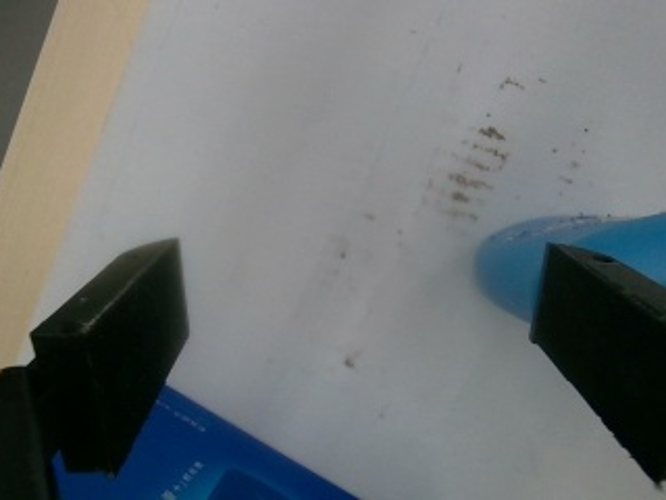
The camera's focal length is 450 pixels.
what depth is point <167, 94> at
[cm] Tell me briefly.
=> Point <167, 94> appears at a camera distance of 32.9 cm.
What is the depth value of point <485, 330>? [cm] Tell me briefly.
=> Relative to the camera, point <485, 330> sits at a depth of 30.1 cm.
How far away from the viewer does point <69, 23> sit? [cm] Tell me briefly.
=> Along the camera's viewing axis, point <69, 23> is 35.8 cm out.
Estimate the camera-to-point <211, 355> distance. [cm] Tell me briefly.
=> Measured from the camera, point <211, 355> is 33.4 cm away.
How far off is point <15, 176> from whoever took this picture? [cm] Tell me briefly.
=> In this image, the depth of point <15, 176> is roughly 37.1 cm.
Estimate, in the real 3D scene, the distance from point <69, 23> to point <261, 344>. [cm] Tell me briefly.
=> The distance separating point <69, 23> and point <261, 344> is roughly 30.3 cm.
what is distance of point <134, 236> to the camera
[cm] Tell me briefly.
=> Measured from the camera, point <134, 236> is 33.9 cm away.
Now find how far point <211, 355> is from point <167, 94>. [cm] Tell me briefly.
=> Point <167, 94> and point <211, 355> sit about 19.6 cm from each other.
